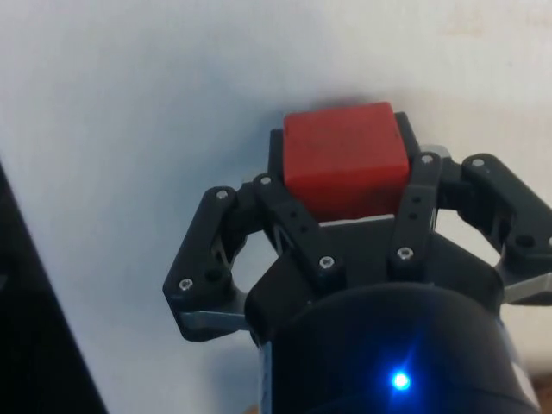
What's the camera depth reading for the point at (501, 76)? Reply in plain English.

The distance from the camera to the point at (501, 76) is 25.1cm.

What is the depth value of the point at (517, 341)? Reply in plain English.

From where the picture was taken, the point at (517, 341) is about 37.6cm away.

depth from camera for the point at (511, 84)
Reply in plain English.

The camera depth at the point at (511, 84) is 25.3cm.

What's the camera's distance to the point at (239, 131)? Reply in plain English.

Seen from the camera, the point at (239, 131) lies at a depth of 28.1cm.

